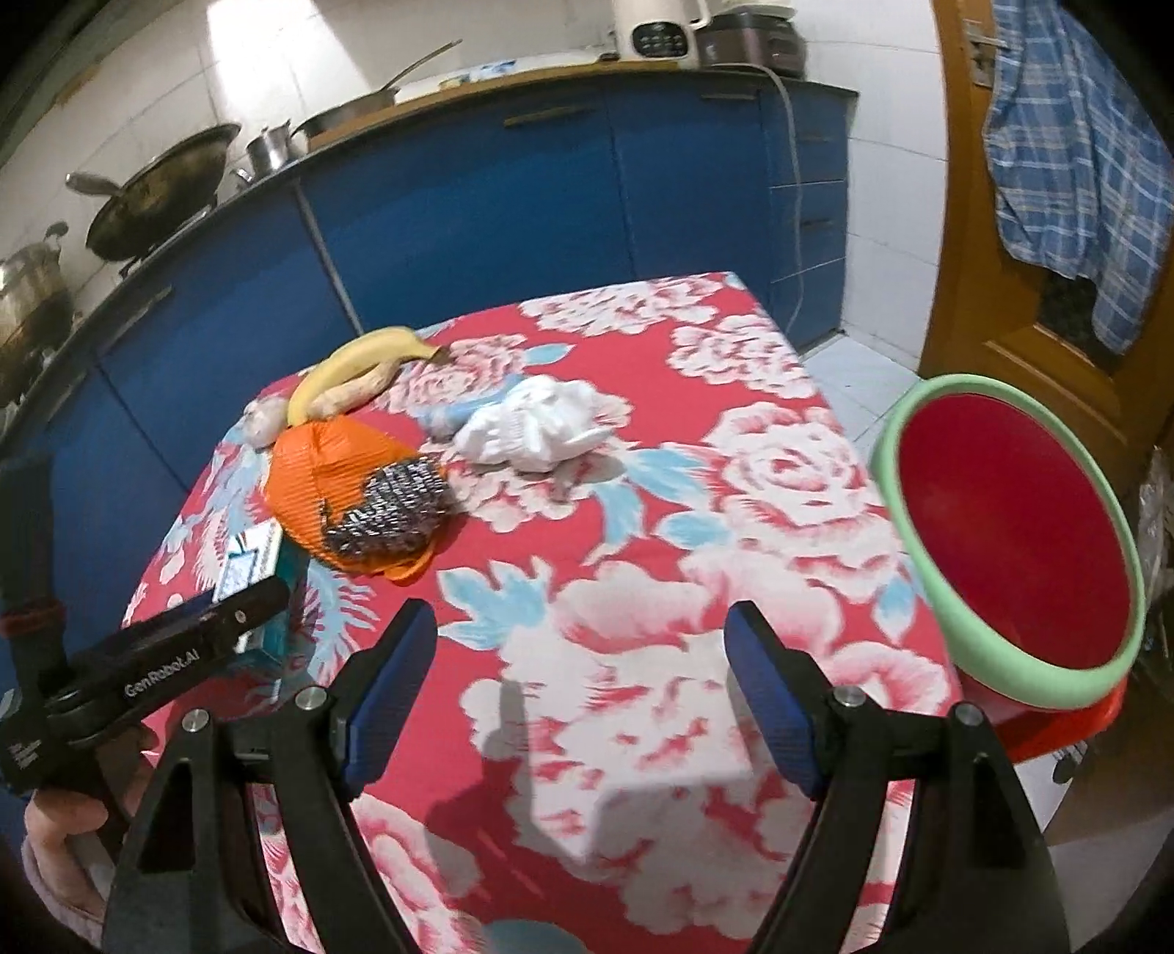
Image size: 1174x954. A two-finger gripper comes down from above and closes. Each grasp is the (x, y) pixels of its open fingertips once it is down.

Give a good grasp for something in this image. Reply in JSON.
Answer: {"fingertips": [[453, 450], [575, 499]]}

